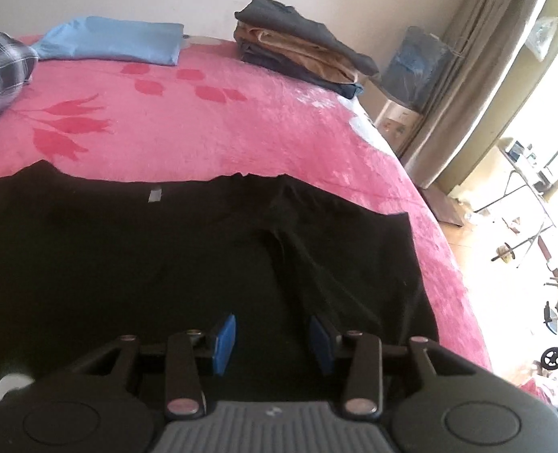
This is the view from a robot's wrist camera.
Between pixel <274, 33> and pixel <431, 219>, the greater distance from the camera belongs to pixel <274, 33>.
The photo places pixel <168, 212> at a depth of 0.22 metres.
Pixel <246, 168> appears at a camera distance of 0.29 metres.
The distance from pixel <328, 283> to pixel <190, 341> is 0.14 metres.
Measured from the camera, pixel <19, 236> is 0.16 metres away.
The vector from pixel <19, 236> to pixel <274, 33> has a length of 0.48 metres.
